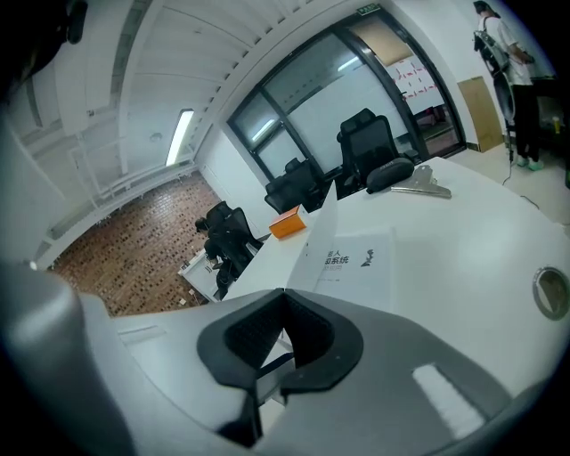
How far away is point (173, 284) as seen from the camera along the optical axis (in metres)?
1.822

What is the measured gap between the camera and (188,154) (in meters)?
2.361

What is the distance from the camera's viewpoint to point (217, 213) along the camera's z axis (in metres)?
1.198

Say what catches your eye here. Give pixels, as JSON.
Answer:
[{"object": "book cover", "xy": [312, 245]}]

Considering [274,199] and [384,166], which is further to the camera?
[274,199]

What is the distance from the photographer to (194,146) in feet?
7.944

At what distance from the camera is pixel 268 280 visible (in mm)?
362

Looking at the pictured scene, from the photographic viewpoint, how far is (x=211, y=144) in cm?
237.3

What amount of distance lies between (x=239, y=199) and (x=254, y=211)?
0.441 m

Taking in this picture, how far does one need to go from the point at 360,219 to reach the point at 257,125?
8.885ft

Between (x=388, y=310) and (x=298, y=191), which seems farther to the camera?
(x=298, y=191)

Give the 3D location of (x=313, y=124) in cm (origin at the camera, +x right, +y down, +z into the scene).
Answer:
(43.2, -158.5, 188.0)

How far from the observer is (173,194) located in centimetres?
231.2

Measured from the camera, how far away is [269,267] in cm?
42.1

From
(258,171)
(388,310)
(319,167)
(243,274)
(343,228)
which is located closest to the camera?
(388,310)

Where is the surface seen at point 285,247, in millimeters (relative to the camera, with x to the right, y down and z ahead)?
(-4, 92, 476)

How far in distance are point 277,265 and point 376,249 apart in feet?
0.910

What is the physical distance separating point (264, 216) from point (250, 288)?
8.287 ft
